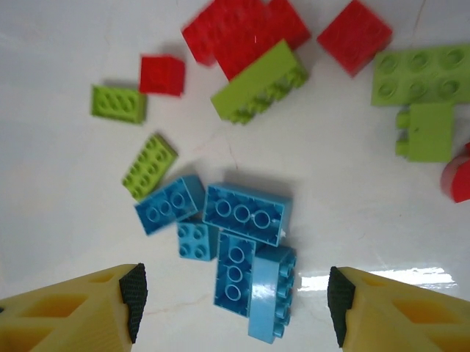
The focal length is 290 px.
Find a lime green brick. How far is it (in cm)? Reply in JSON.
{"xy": [268, 80], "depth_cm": 18.7}
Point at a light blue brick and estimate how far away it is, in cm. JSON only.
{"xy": [198, 237], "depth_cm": 23.8}
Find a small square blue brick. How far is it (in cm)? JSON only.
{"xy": [178, 201], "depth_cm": 24.8}
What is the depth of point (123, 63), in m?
0.280
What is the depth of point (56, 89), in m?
0.331
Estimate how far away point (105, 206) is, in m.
0.314
